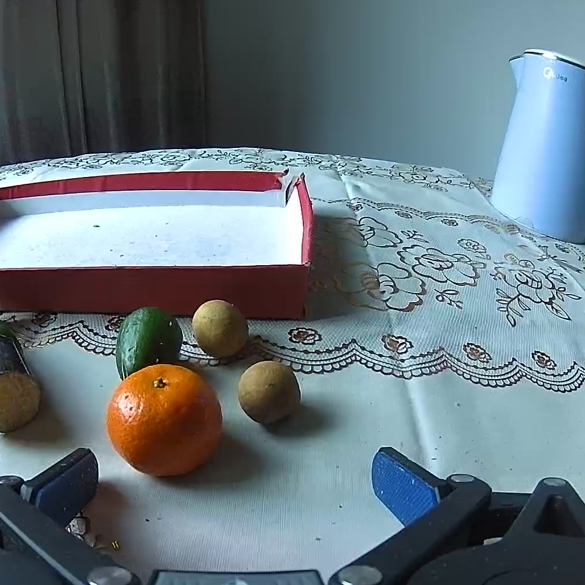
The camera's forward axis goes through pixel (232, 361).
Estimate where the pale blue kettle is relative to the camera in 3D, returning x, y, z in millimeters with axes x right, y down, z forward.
(374, -210, 369)
